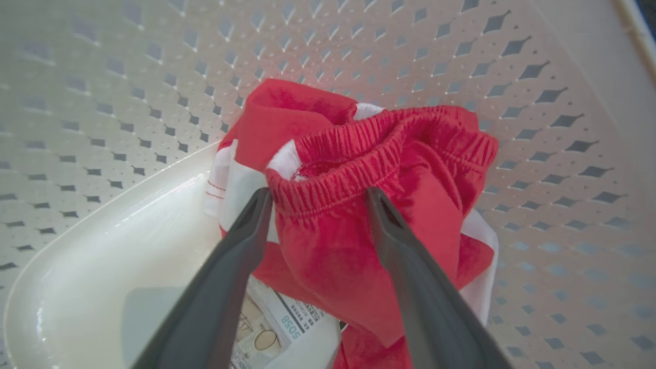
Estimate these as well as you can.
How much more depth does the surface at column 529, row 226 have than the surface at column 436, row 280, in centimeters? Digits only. 6
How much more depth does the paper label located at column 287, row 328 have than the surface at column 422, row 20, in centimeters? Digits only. 5
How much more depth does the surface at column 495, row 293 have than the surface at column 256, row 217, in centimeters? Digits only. 6
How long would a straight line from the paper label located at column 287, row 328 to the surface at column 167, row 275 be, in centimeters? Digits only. 8
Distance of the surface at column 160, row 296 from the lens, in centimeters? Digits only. 14
